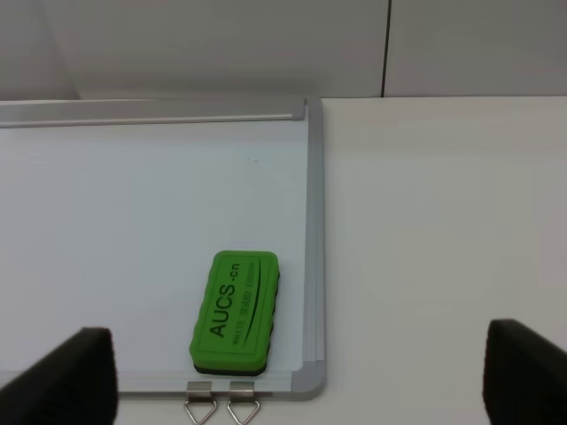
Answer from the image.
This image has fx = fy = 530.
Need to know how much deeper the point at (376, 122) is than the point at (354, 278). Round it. 15 cm
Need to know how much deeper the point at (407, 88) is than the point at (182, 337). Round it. 21 cm
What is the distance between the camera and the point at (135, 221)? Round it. 54 cm
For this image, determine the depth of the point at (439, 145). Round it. 58 cm
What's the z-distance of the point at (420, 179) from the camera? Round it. 55 cm
